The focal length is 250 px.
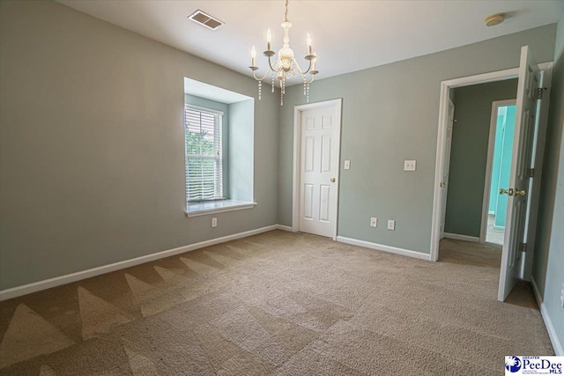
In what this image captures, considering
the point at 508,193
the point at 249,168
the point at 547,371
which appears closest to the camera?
the point at 547,371

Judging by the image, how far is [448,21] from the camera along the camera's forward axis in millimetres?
2344

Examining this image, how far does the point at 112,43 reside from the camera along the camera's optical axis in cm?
253

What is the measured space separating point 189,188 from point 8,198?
2.01m

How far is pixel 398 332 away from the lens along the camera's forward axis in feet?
5.65

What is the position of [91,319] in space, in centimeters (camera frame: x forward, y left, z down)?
(182, 139, 96)

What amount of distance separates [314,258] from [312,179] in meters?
1.52

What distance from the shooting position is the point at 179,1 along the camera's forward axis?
2.14 m

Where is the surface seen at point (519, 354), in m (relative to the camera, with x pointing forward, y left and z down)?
(1.52, -1.44, 1.01)

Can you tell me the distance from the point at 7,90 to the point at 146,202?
144 cm

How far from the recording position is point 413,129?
3.18 metres

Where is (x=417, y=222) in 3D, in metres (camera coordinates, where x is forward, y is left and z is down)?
(3.20, -1.73, 0.44)

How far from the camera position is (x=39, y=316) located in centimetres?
185

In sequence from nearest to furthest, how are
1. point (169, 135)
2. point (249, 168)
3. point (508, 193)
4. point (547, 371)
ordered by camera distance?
point (547, 371)
point (508, 193)
point (169, 135)
point (249, 168)

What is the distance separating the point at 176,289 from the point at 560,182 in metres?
3.15

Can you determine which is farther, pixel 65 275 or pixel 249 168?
pixel 249 168

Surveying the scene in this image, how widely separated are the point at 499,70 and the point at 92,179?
4284mm

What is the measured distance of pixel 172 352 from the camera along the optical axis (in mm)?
1506

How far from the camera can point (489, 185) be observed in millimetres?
3861

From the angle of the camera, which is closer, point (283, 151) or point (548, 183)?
point (548, 183)

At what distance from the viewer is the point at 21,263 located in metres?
2.12

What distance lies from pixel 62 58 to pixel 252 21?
175 centimetres
